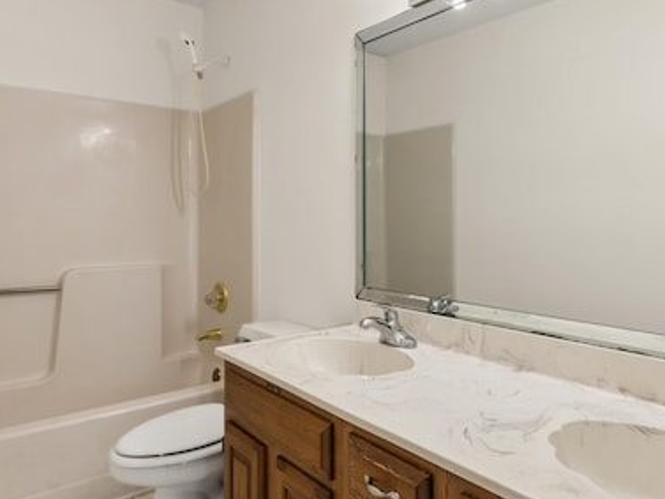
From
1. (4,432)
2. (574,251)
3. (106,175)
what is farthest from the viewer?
(106,175)

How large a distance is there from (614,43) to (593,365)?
742mm

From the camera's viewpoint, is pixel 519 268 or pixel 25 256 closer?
pixel 519 268

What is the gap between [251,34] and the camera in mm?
2431

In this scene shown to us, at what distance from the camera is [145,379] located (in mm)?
2778

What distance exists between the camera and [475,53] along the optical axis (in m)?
1.40

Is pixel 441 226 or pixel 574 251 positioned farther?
pixel 441 226

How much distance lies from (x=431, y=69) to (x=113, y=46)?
186cm

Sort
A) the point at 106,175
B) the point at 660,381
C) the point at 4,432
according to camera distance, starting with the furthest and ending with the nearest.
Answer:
the point at 106,175 > the point at 4,432 > the point at 660,381

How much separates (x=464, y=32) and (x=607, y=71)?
0.48 m

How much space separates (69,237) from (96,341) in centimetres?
52

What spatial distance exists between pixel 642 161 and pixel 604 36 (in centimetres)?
32

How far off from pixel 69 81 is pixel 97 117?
0.20m

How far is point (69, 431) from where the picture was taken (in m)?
2.32

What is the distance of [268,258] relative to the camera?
2340mm

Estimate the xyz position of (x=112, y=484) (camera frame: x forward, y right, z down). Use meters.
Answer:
(2.38, -0.93, 1.00)

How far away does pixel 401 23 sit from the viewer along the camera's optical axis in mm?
1593

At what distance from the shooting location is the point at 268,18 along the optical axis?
229cm

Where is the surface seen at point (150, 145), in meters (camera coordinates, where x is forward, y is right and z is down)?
(2.82, -0.96, -0.57)

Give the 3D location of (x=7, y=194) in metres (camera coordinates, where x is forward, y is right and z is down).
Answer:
(2.48, -1.46, -0.26)

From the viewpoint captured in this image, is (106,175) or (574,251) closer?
(574,251)

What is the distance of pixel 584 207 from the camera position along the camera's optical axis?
1.15m

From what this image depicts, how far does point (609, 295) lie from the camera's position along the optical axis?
1.11 m
